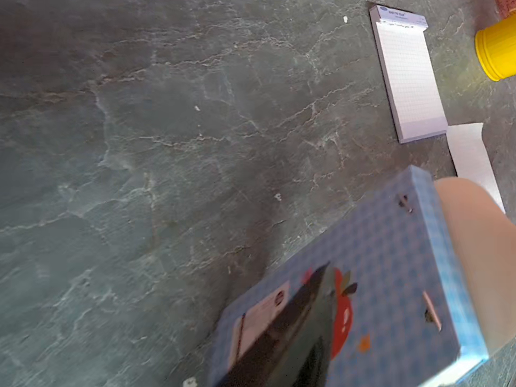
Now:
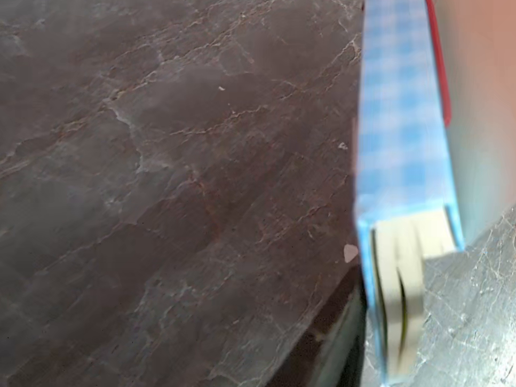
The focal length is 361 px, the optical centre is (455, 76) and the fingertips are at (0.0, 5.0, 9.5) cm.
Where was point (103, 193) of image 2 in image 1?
[60, 176]
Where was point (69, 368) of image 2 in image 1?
out of view
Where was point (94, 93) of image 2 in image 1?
[82, 71]
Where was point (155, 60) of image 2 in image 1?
[147, 58]
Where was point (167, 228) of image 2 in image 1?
[110, 230]
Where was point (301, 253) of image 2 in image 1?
[217, 285]
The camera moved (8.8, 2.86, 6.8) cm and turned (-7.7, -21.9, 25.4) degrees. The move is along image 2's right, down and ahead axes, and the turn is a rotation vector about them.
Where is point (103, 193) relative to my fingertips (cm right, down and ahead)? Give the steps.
In image 1: (60, 176)
Lens distortion: small
With the camera's turn undone = (60, 176) rotated by (7.7, 21.9, -25.4) degrees = (333, 201)
Parallax in x = 333 - 103 = 230 px
Pixels from centre = 333 - 455 = -122 px
Depth = (focal length * move right - pixels from centre * move ahead) / parallax = (361 * 8.8 - (-122) * 6.8) / 230 = (3176.8 - (-829.6)) / 230 = 4006.4 / 230 = 17.4 cm
Right of the camera: about -17.1 cm
Down from the camera: about 5.3 cm
From the fingertips = (right, down, depth) - fingertips = (-17.1, 5.3, 17.4) - (0.0, 5.0, 9.5) = (-17.1, 0.3, 7.9) cm
Between the fingers? no
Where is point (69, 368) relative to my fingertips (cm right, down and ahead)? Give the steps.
In image 1: out of view, so can't triangulate
Depth: about 14.6 cm
Right of the camera: about -15.7 cm
Down from the camera: about 11.1 cm
From the fingertips = (right, down, depth) - fingertips = (-15.7, 11.1, 14.6) - (0.0, 5.0, 9.5) = (-15.7, 6.1, 5.1) cm
Between the fingers? no
